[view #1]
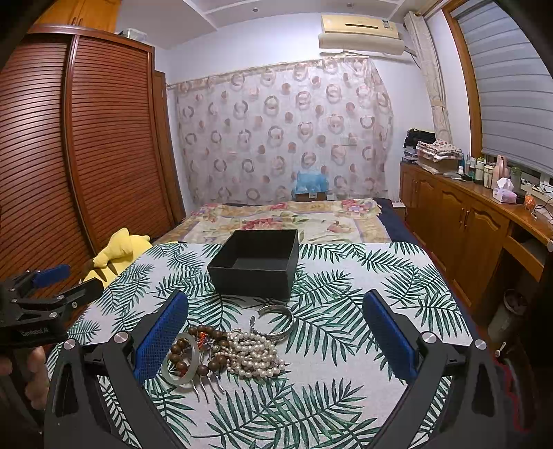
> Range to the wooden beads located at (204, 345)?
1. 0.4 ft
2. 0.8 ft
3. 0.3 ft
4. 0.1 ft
2.
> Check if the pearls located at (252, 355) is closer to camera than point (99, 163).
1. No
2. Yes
2.
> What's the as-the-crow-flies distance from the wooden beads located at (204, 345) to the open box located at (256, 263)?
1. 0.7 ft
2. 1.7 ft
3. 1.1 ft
1.
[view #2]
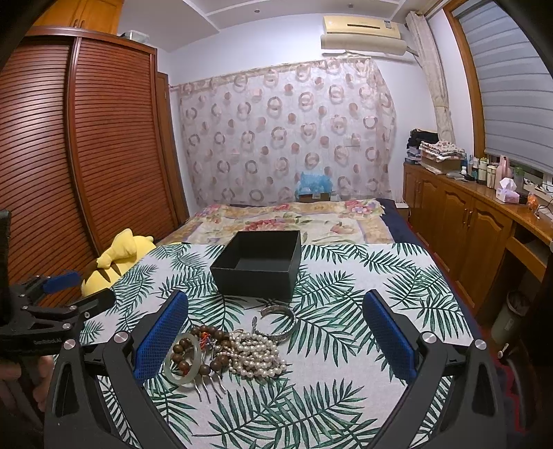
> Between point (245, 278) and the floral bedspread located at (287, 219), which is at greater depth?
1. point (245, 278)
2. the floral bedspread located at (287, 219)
2.
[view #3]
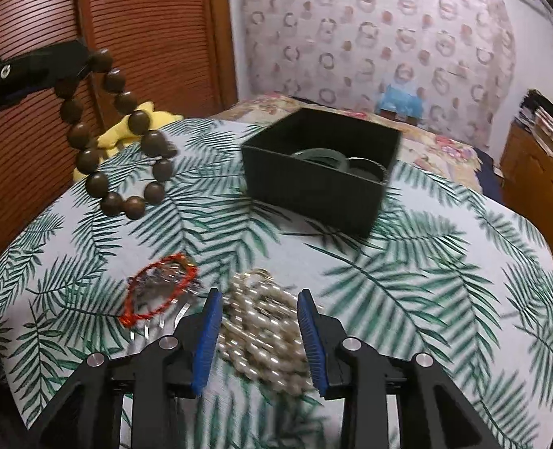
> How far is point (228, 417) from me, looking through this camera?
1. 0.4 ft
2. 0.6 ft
1.
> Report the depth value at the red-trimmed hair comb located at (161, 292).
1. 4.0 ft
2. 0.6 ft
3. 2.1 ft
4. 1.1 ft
2.
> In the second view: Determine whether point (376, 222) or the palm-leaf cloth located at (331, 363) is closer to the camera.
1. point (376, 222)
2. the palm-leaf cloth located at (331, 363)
2.
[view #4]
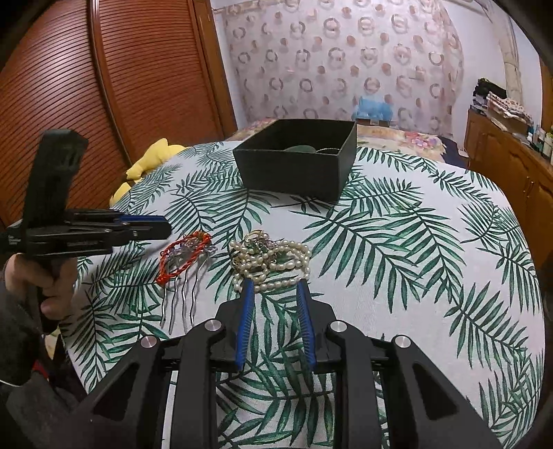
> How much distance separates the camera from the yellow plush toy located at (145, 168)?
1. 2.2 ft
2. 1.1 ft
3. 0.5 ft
1.
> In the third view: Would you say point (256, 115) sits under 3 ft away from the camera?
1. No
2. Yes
1.
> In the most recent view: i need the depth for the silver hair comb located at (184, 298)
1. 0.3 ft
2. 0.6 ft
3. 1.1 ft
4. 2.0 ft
2.
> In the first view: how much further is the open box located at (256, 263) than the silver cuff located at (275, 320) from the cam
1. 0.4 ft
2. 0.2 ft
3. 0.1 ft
1.
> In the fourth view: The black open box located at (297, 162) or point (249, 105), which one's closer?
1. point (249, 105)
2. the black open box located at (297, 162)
2.
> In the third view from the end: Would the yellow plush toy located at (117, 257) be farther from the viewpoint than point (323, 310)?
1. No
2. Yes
2.
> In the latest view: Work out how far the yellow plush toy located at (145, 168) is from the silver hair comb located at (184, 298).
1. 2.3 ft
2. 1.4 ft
1.
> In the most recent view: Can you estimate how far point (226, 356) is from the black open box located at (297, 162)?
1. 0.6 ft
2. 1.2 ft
1.
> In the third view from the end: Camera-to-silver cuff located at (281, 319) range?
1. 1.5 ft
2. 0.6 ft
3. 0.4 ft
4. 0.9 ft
4.
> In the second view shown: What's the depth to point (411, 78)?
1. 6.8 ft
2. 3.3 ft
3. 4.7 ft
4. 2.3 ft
3.
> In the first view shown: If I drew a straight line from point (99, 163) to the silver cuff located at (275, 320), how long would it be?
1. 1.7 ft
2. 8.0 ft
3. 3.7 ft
3.
